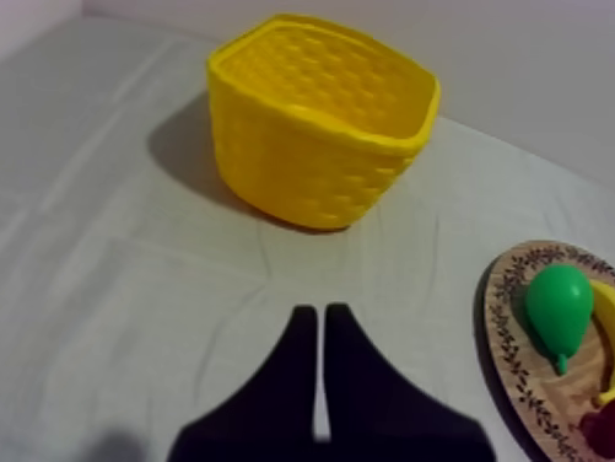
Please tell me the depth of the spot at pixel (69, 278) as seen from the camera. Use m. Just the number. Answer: 0.320
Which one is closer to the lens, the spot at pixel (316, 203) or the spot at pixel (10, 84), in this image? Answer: spot at pixel (316, 203)
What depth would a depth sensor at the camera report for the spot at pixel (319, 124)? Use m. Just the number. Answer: 0.331
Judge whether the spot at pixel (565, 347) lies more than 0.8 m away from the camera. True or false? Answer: False.
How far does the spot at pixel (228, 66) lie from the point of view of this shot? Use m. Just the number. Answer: 0.394
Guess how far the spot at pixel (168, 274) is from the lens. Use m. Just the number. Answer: 0.348
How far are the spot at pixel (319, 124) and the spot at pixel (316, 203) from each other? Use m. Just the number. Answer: 0.078
